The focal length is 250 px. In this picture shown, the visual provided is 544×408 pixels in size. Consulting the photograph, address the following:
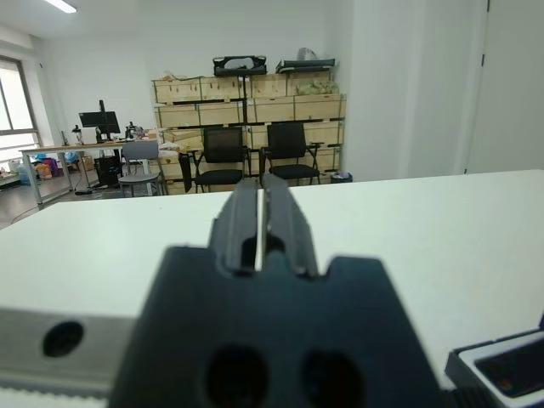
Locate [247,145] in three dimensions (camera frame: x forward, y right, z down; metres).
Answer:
(2.631, -0.099, -0.625)

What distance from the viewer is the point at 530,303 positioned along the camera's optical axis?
9.14 inches

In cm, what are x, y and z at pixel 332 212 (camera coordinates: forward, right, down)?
(51.6, 15.6, 1.6)

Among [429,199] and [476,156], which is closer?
[429,199]

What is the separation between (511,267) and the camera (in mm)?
294

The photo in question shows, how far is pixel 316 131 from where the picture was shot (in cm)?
265.8

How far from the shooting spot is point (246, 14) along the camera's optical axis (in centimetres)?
269.6

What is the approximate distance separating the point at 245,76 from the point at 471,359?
9.140 feet

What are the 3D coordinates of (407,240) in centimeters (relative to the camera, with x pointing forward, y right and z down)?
(38.1, 22.8, 5.4)

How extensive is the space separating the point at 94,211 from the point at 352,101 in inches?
94.25

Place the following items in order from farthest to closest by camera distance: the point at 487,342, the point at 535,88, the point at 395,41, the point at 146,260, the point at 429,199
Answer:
the point at 395,41 > the point at 535,88 > the point at 429,199 > the point at 146,260 > the point at 487,342

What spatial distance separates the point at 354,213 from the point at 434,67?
8.174 feet

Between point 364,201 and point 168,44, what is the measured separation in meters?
3.116

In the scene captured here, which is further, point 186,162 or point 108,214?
point 186,162

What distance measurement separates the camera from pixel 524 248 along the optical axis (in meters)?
0.331

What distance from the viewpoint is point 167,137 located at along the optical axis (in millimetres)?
2676

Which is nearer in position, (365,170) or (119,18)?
(365,170)

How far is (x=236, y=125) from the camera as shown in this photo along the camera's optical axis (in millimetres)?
2682

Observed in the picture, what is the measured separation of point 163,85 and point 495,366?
9.953 feet

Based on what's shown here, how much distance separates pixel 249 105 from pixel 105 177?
1902 mm

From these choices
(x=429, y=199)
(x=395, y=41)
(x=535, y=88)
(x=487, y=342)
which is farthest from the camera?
(x=395, y=41)

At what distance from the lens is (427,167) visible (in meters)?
2.459

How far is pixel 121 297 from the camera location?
286 millimetres
